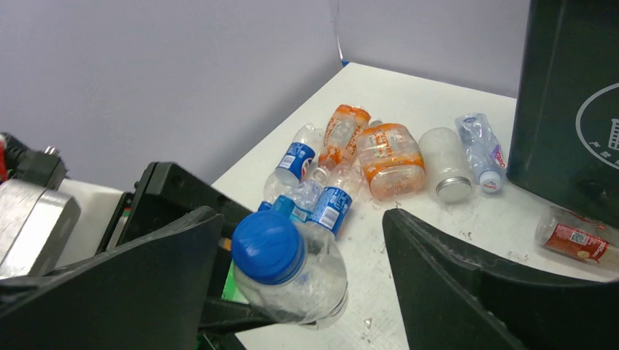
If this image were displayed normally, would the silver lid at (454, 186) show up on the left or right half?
right

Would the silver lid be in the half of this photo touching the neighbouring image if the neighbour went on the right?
yes

